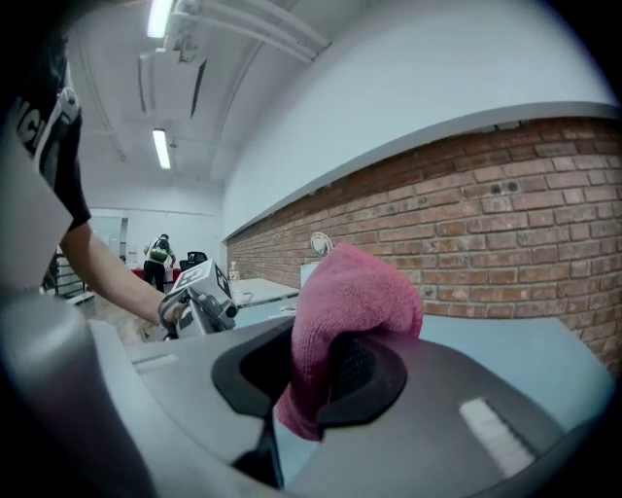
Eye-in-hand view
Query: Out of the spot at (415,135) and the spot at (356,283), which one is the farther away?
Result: The spot at (415,135)
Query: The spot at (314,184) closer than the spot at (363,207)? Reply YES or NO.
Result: NO
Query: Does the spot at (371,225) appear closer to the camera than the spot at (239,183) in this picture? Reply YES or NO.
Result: YES
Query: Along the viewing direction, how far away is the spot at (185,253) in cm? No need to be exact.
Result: Around 310 cm
